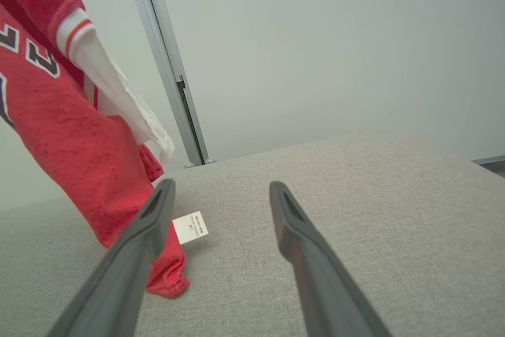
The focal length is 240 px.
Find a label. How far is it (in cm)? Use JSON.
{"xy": [190, 227], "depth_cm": 25.3}
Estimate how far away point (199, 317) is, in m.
0.196
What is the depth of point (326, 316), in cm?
5.8
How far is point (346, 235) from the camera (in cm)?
23.5
